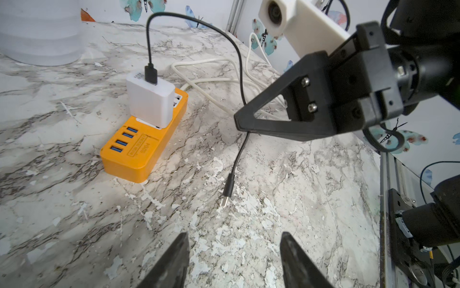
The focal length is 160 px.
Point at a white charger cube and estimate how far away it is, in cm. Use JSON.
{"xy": [149, 102], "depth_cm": 19.4}
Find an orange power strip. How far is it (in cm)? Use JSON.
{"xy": [139, 155], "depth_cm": 18.6}
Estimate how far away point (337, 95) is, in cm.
11.9
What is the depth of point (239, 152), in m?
0.287
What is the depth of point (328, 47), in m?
0.128
